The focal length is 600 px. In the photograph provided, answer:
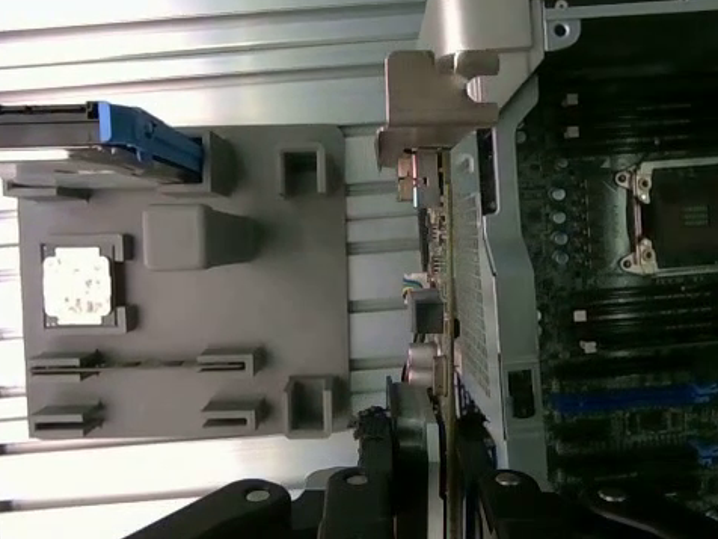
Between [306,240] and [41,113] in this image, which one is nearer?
[41,113]

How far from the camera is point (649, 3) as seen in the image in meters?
0.229

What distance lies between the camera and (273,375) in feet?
1.336

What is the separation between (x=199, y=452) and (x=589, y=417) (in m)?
0.265

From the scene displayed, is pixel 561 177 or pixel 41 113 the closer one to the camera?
pixel 41 113

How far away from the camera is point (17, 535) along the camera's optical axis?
42.7cm

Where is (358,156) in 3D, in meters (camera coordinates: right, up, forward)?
(0.000, 0.077, 0.403)

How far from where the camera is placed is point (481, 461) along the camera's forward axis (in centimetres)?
12.8

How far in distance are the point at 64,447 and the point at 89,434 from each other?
28 millimetres

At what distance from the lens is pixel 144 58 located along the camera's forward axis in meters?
0.406

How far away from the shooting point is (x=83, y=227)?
0.403 metres

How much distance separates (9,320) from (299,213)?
0.214 metres

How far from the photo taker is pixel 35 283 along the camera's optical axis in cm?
40.3

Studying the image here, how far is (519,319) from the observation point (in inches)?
9.29

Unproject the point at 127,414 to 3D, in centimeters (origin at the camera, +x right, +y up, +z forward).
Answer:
(-15.6, -9.8, 41.0)

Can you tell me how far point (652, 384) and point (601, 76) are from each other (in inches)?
7.97

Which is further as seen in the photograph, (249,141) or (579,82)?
(249,141)
